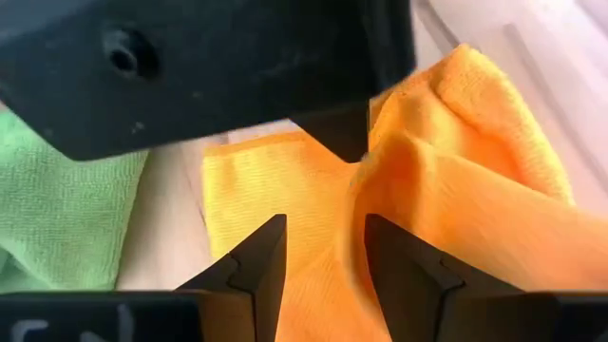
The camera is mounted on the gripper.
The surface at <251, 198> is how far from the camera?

Close to 6 in.

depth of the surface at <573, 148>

That's 6 in.

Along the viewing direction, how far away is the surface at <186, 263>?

It's about 7 in away.

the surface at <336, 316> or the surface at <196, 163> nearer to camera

The surface at <336, 316> is nearer the lens.

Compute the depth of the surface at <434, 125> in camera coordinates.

Somewhere near 6 in.

